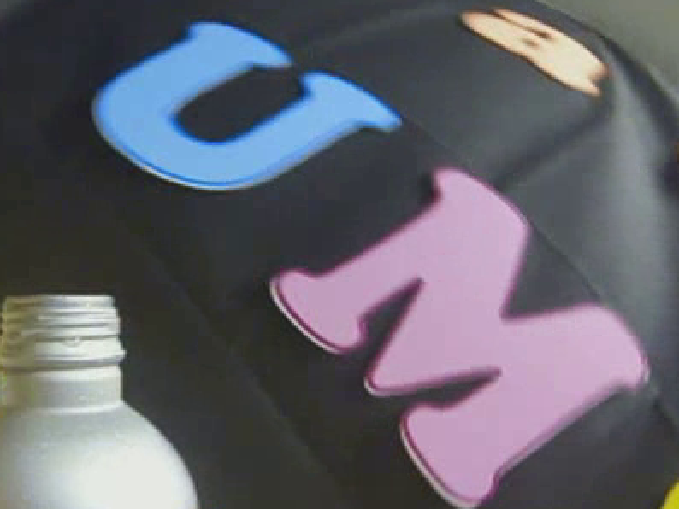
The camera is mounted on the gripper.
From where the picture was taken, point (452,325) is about 22.4 in away.
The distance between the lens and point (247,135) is 23.0 in.
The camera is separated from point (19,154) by 21.9 in.
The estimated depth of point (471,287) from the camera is 23.0 in.
